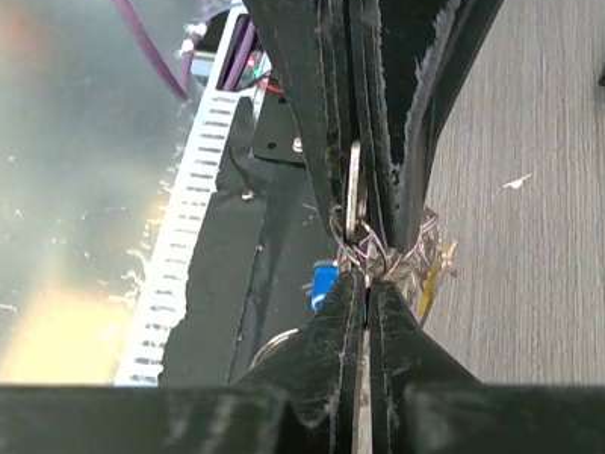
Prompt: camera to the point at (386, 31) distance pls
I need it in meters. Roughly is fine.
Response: Approx. 0.10 m

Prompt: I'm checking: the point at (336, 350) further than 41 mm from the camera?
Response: Yes

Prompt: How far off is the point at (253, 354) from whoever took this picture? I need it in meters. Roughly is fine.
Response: Approx. 0.38 m

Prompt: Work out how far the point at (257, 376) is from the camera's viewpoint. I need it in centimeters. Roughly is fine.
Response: Approx. 9 cm

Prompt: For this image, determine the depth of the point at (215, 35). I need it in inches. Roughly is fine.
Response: Approx. 19 in

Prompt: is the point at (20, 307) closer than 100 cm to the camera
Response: Yes

